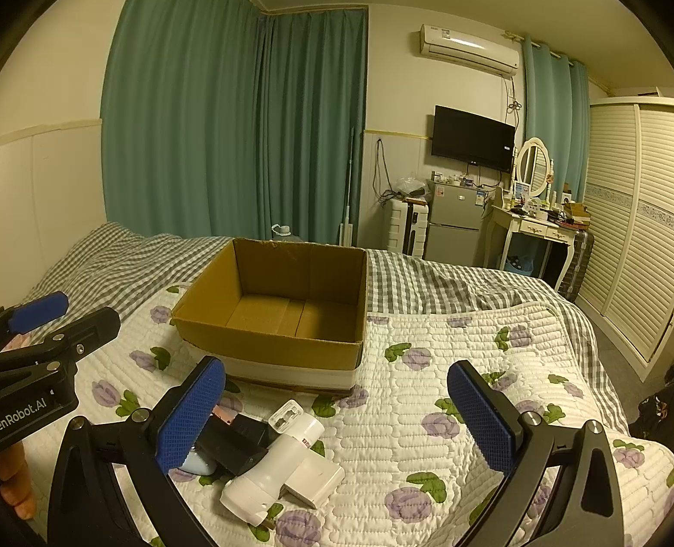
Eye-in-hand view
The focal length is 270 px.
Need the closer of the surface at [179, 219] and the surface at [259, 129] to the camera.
surface at [179, 219]
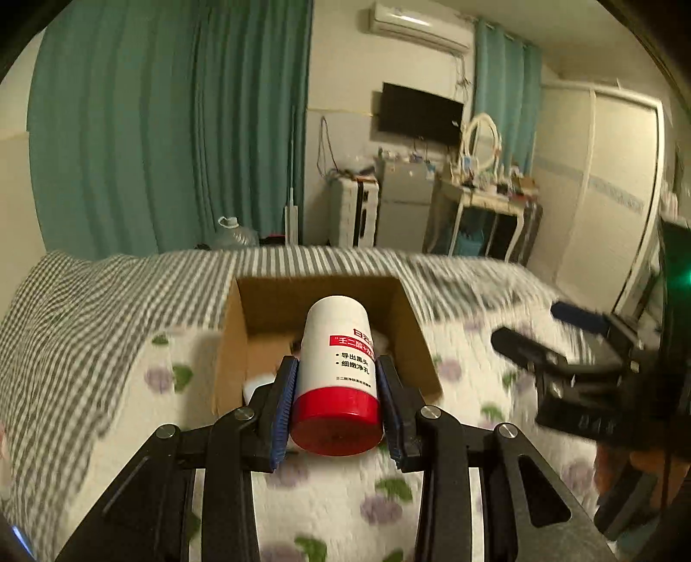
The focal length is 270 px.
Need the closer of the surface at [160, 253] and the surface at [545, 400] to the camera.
surface at [545, 400]
